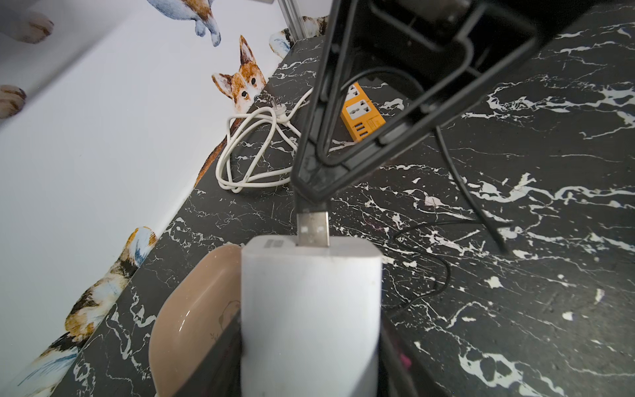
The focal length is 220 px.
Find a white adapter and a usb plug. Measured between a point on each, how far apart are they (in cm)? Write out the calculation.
White adapter: at (310, 309), depth ~ 7.0 cm
Usb plug: at (313, 228), depth ~ 7.9 cm
Offset in the image plane ~ 2.3 cm
Depth offset = 7.9 - 7.0 = 0.9 cm
Distance = sqrt(offset in the image plane**2 + depth offset**2) = sqrt(2.3**2 + 0.9**2) = 2.5 cm
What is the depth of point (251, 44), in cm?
58.4
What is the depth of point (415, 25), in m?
0.066
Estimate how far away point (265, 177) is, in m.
0.396
